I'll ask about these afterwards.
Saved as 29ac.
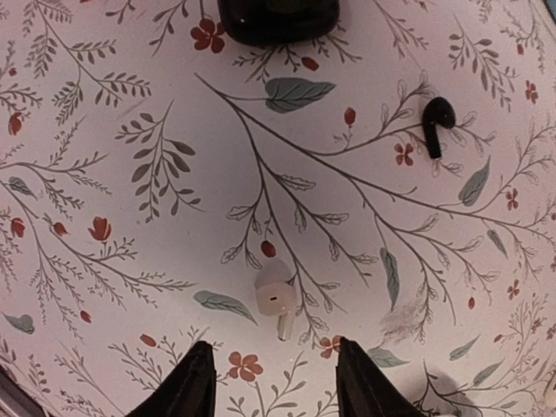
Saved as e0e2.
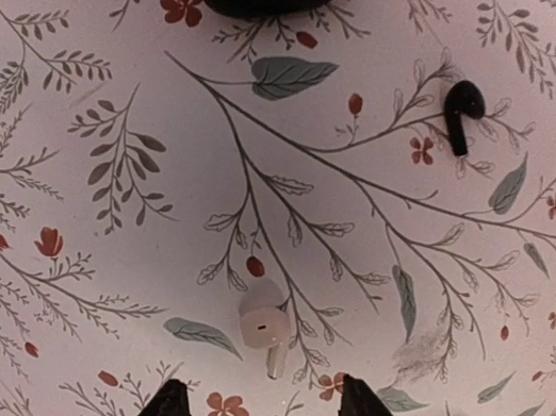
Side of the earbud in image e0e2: right.
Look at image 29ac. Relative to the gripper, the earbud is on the right.
